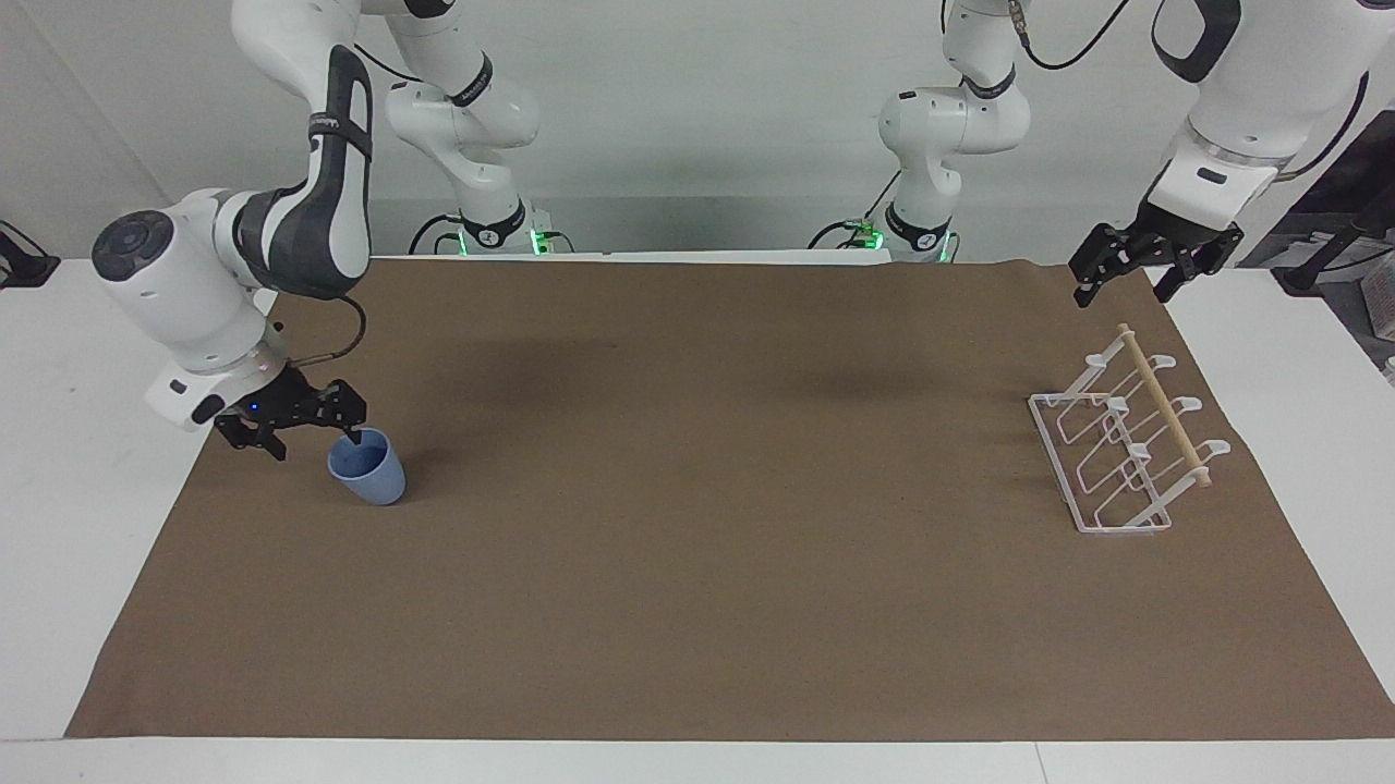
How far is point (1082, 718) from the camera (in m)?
0.80
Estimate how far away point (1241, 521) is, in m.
0.96
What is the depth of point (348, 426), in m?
0.80
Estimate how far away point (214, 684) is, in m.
0.81
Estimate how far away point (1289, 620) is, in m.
0.88
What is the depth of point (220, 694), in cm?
80.4
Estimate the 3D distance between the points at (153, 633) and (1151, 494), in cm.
134.9
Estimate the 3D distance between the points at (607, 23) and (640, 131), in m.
0.27
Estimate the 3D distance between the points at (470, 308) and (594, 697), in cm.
68.6
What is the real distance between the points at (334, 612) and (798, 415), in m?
0.70
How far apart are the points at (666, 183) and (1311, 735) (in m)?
1.66
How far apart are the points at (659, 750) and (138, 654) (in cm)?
64.9
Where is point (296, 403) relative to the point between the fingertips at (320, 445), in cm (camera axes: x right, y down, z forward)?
3.3, -5.5, -10.6
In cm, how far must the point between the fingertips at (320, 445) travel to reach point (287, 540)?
17.8
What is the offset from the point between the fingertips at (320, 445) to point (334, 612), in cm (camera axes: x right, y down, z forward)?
0.6, 21.6, 1.9
